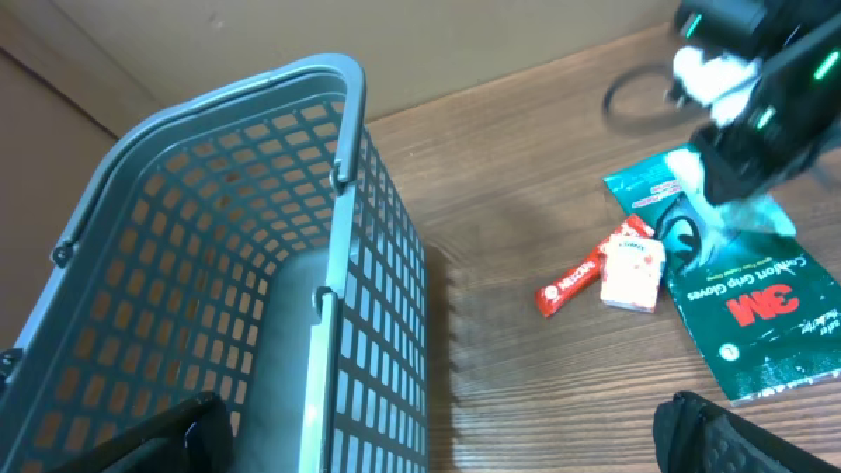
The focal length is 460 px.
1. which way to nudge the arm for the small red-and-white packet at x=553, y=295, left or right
right
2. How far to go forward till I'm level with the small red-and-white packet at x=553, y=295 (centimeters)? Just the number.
37.1
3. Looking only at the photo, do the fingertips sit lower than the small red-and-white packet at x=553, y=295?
yes
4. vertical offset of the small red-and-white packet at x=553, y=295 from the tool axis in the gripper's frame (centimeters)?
down by 19.5
